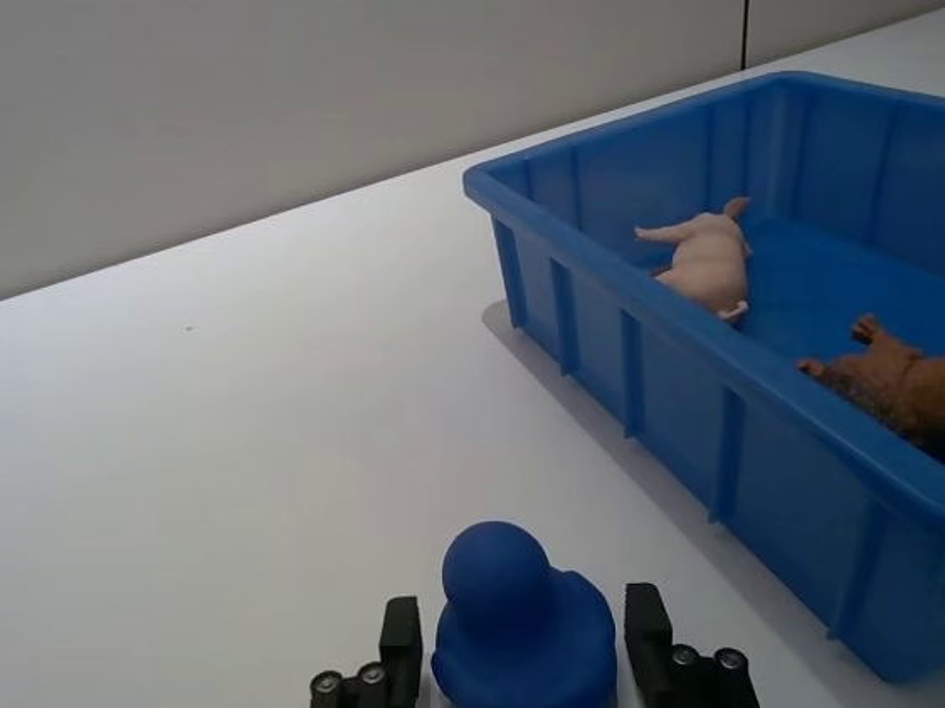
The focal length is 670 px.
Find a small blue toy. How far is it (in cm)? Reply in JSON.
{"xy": [520, 648], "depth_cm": 15.0}
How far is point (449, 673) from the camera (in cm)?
16.7
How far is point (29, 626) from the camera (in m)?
0.218
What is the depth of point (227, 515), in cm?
24.5
